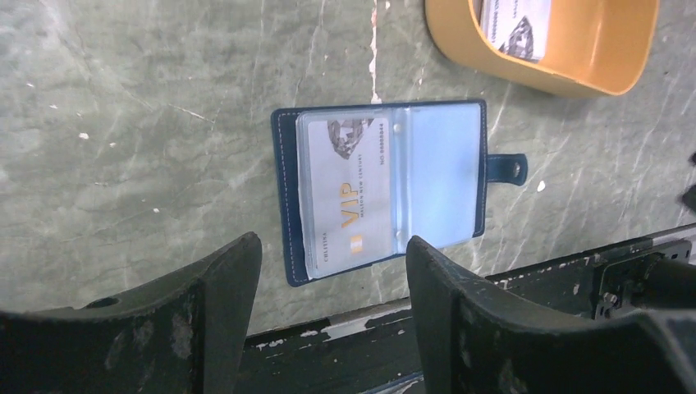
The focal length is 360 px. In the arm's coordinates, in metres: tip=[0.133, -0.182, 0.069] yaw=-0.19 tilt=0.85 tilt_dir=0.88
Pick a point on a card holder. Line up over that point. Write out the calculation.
Card holder: at (387, 167)
Going straight down, the gripper lands at: (286, 214)
Offset right in the image ≈ 0.064 m
Offset up in the image ≈ 0.026 m
Image right, in the arm's axes = (cos(yaw), sin(yaw)) = (cos(-0.19), sin(-0.19)) = (0.982, -0.189)
Image up, in the arm's axes = (-sin(yaw), cos(yaw)) = (0.189, 0.982)
Move = offset right × image right + offset up × image up = 0.064 × (0.982, -0.189) + 0.026 × (0.189, 0.982) = (0.068, 0.013) m
New position = tip + move = (0.133, -0.182) + (0.068, 0.013) = (0.201, -0.169) m
Distance to move = √(0.068² + 0.013²) = 0.069 m
Lined up already (within 0.02 m)? 0.069 ≥ 0.02, so no
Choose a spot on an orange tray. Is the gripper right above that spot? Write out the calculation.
Orange tray: at (590, 66)
Going straight down, the gripper lands at: (286, 214)
Offset right in the image ≈ 0.265 m
Offset up in the image ≈ 0.106 m
Image right, in the arm's axes = (cos(yaw), sin(yaw)) = (cos(-0.19), sin(-0.19)) = (0.982, -0.189)
Image up, in the arm's axes = (-sin(yaw), cos(yaw)) = (0.189, 0.982)
Move = offset right × image right + offset up × image up = 0.265 × (0.982, -0.189) + 0.106 × (0.189, 0.982) = (0.280, 0.054) m
New position = tip + move = (0.133, -0.182) + (0.280, 0.054) = (0.413, -0.128) m
Distance to move = √(0.280² + 0.054²) = 0.285 m
Lined up (within 0.02 m)? 0.285 ≥ 0.02, so no
